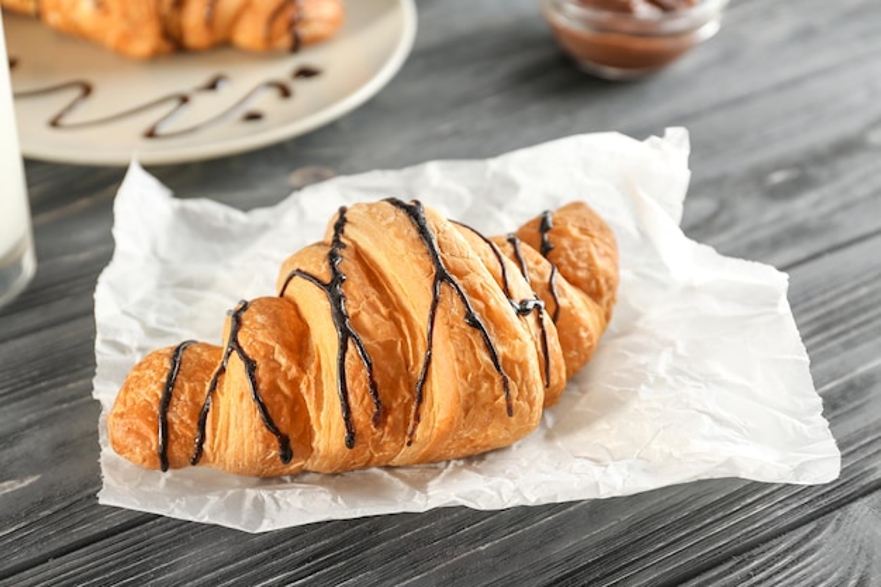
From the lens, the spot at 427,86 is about 0.69m away.
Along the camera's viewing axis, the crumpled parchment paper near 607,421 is 0.50m out.
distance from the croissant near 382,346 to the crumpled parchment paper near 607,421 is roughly 0.07m
